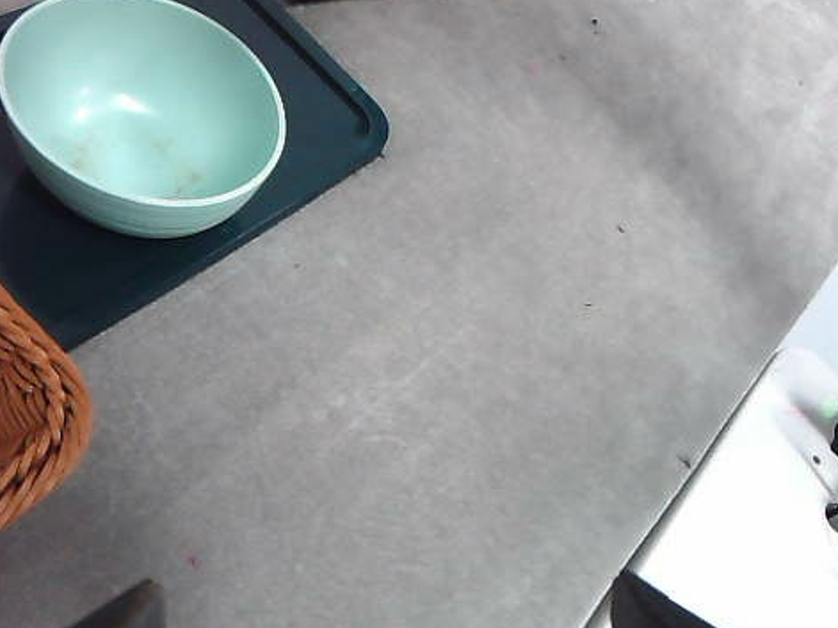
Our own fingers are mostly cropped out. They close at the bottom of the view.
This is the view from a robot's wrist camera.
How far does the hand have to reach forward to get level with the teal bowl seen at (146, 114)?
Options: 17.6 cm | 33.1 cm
33.1 cm
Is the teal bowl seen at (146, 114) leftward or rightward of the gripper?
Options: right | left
left
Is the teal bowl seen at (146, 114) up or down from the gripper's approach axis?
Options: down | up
up
